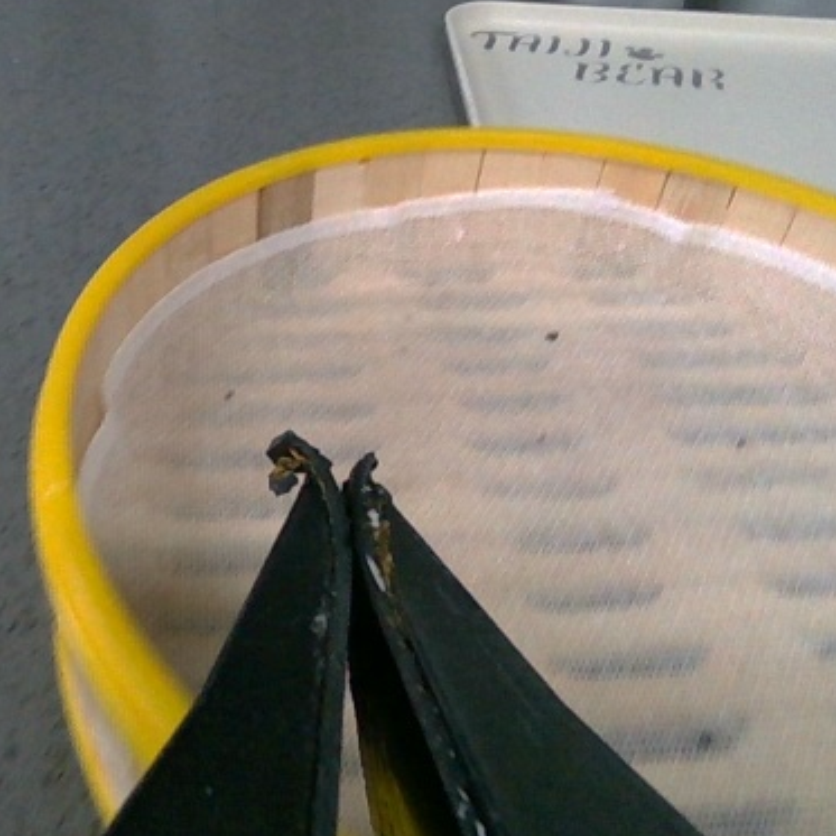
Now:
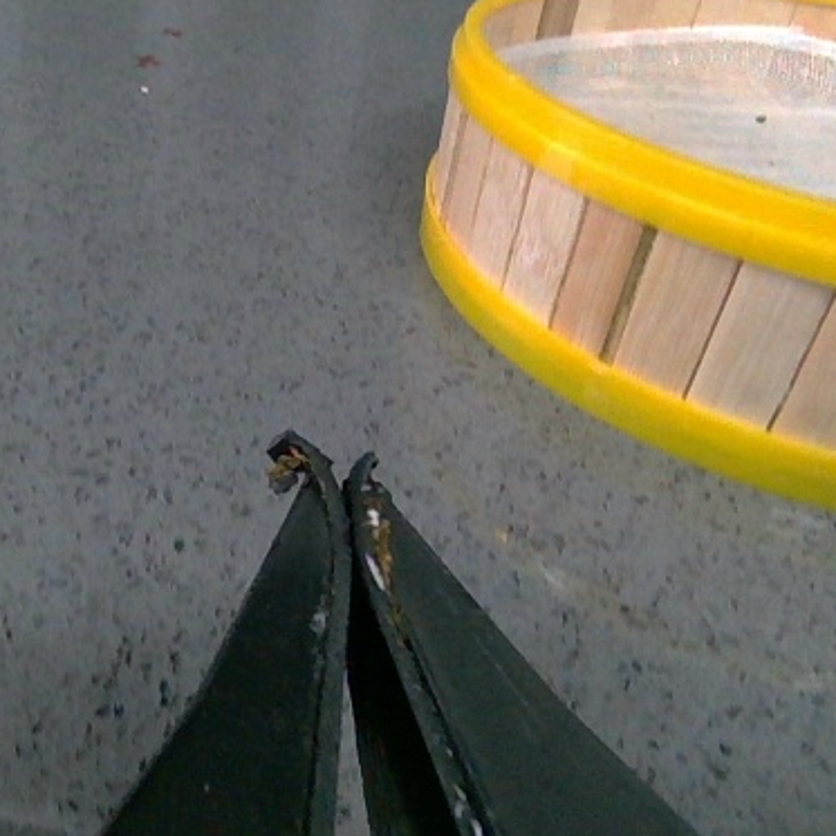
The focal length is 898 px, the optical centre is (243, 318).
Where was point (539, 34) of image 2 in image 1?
[260, 233]
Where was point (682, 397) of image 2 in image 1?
out of view
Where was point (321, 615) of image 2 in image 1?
on the gripper
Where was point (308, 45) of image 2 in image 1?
[65, 170]
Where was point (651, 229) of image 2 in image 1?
hidden
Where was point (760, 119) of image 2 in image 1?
[551, 336]
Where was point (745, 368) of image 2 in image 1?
out of view
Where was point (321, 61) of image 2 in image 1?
[71, 198]
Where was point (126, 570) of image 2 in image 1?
out of view
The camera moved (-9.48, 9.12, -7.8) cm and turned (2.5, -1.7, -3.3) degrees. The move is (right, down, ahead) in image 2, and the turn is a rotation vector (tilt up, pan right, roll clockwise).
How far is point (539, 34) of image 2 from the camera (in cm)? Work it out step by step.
Match in image 1: (260, 233)
Lens distortion: small
Corrected for the turn = (260, 233) rotated by (-2.5, 1.7, 3.3) degrees = (290, 274)
Parallax in x = 290 − 539 = -249 px
Pixels from centre = 290 − 243 = 47 px
Depth = (focal length × move right − pixels from centre × move ahead) ÷ parallax = (898 × (-9.48) − 47 × (-7.8)) ÷ (-249) = (-8513.04 − (-366.6)) ÷ (-249) = -8146.44 ÷ (-249) = 32.7 cm
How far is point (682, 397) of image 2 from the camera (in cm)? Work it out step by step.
Match in image 1: out of view, so can't triangulate
Depth by eye ≈ 20.0 cm
